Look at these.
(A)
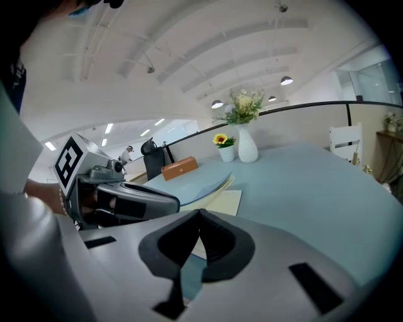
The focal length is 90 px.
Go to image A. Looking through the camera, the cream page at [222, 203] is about 24.6 centimetres away.
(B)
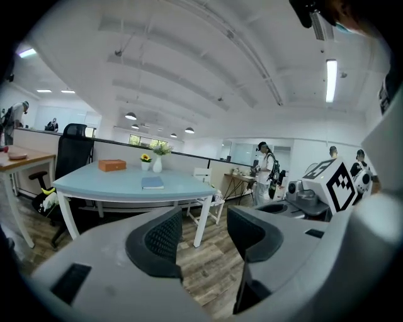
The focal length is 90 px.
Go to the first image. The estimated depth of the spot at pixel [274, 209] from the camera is 17.1 centimetres.
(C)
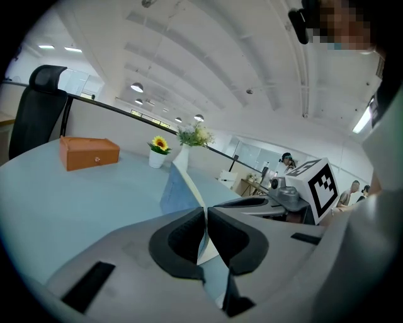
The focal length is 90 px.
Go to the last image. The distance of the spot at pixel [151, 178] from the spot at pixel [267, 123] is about 420.6 centimetres.
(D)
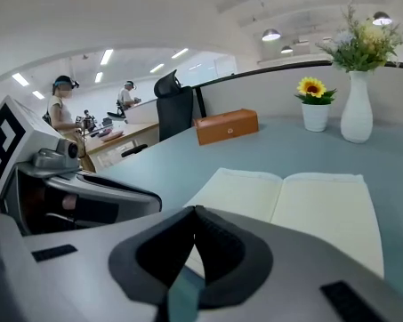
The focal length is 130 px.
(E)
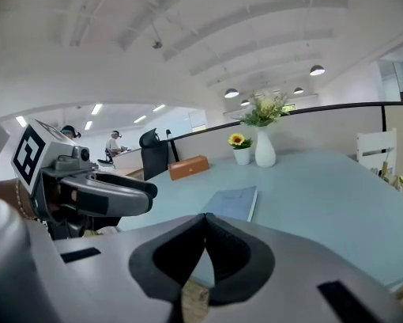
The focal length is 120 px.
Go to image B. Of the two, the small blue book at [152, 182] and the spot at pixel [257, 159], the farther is the spot at pixel [257, 159].
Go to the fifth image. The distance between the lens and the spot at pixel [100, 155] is 379.9 centimetres.
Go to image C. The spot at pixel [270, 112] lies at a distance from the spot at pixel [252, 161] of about 231.5 centimetres.
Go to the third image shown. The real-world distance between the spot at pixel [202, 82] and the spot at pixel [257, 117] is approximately 275.7 centimetres.
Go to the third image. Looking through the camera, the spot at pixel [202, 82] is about 334.9 centimetres away.
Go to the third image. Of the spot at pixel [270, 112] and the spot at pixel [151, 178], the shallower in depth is the spot at pixel [151, 178].
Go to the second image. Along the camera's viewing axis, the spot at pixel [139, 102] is 390.5 centimetres out.
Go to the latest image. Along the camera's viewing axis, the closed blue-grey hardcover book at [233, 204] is 32.7 centimetres out.
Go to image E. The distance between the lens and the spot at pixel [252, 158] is 72.7 centimetres.
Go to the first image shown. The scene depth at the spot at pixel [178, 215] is 8.8 centimetres.
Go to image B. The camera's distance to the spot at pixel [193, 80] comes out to 288.7 centimetres.
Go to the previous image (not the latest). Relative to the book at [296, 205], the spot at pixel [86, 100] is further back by 327.4 centimetres.
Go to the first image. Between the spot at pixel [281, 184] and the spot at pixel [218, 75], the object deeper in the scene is the spot at pixel [218, 75].
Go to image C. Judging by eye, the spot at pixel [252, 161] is 436.6 centimetres from the camera.
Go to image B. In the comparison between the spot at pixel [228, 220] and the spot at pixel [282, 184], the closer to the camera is the spot at pixel [228, 220].
